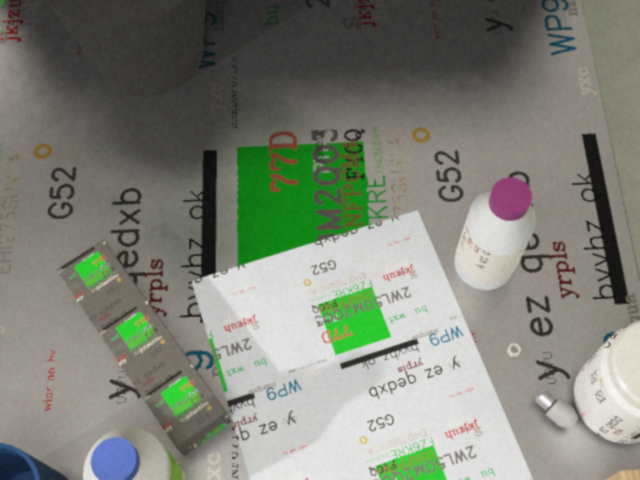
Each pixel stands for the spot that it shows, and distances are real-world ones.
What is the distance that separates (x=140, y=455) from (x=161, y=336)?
0.125 metres

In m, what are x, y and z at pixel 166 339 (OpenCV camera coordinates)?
(-0.122, 0.079, 0.692)

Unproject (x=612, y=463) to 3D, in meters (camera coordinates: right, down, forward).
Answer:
(0.230, 0.176, 0.684)

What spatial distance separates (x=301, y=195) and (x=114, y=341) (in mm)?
212

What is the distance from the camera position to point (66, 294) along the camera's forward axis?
2.455ft

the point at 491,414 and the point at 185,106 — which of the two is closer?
the point at 491,414

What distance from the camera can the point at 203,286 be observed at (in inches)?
29.51

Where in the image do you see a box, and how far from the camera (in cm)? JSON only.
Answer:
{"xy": [144, 348], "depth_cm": 68.9}

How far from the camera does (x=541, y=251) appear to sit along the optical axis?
29.89 inches

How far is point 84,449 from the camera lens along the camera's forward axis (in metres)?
0.694

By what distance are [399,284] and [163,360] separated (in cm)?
21.0

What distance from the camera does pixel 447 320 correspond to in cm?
73.4

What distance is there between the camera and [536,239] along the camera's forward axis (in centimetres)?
76.4

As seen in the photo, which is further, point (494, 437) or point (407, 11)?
point (407, 11)

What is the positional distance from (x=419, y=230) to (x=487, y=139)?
0.115 m

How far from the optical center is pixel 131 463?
0.570m

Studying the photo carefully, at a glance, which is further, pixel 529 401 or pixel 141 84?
pixel 141 84

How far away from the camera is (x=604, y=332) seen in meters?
0.728
